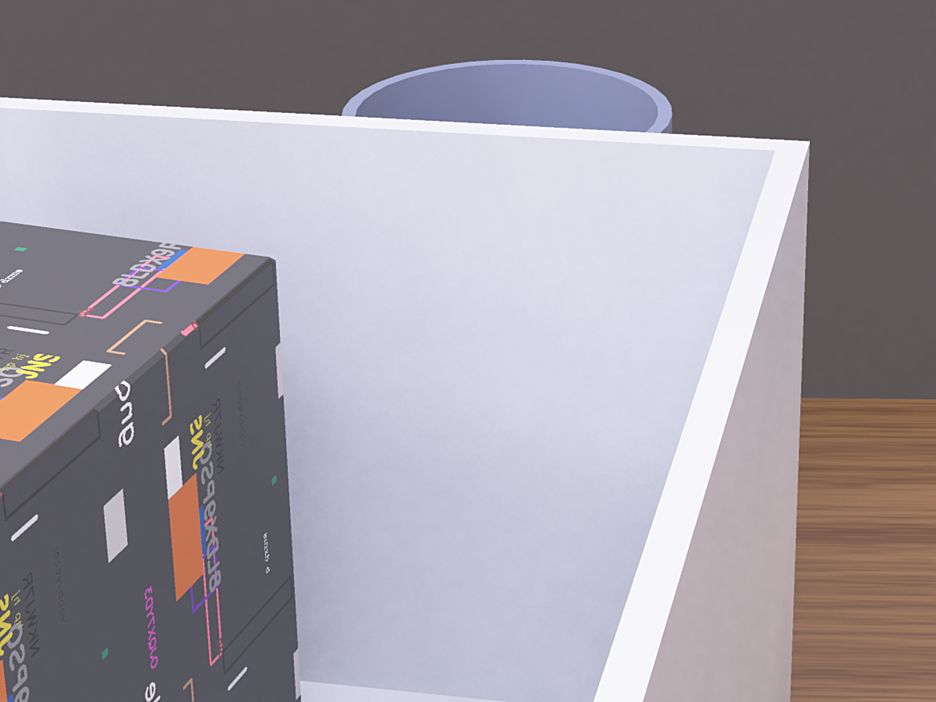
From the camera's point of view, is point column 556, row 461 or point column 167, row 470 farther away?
point column 556, row 461
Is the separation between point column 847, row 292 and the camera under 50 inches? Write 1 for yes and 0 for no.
1
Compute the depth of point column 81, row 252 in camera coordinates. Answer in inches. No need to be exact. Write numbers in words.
seventeen inches
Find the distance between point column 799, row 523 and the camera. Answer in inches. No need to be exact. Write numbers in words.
twenty-three inches
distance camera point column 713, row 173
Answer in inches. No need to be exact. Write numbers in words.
eighteen inches
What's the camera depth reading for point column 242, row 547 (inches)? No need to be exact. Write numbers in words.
seventeen inches
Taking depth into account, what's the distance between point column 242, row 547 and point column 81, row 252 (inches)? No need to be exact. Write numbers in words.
two inches
